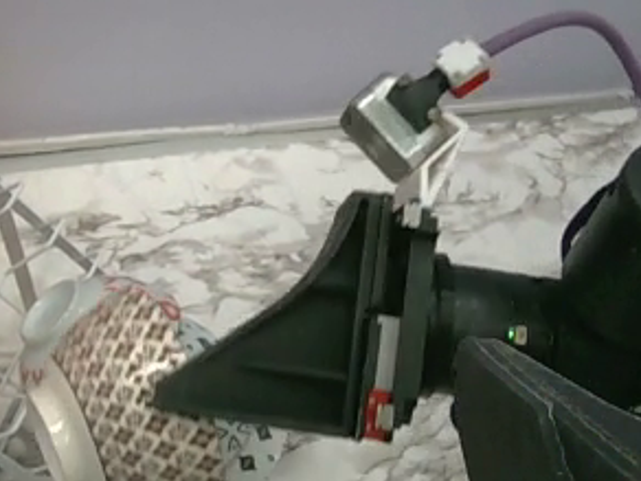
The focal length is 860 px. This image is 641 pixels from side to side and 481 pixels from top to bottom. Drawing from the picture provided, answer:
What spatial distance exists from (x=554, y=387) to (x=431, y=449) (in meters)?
0.634

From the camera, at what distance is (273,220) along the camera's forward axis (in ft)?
2.761

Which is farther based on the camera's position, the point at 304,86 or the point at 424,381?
the point at 304,86

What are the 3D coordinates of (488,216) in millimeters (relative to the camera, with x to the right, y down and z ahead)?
(172, -25, 914)

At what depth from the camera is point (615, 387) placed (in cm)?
35.1

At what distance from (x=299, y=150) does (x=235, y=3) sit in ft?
0.586

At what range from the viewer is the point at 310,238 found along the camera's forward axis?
0.841 meters

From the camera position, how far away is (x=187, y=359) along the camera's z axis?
0.363 metres

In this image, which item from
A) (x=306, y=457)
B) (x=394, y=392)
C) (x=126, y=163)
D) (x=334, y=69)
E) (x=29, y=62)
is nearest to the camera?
(x=394, y=392)

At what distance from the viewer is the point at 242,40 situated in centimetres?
83.4

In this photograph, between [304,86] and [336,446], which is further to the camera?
[304,86]

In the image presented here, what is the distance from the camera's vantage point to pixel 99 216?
79.6 cm

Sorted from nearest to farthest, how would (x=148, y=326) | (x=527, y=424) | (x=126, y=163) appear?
(x=527, y=424) → (x=148, y=326) → (x=126, y=163)

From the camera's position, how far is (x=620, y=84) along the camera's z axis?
1084 millimetres

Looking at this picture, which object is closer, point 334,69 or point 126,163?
point 126,163

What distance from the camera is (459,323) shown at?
34.5cm

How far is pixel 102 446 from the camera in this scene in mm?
354

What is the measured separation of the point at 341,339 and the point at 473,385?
212 millimetres

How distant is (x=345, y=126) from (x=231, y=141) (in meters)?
0.527

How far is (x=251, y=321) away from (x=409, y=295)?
0.214 feet

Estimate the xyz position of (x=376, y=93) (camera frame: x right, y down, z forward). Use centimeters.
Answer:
(2.3, -6.3, 37.5)

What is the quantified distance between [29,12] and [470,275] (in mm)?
526

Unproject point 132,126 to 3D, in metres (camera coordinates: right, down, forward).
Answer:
(-0.193, -0.117, 0.869)
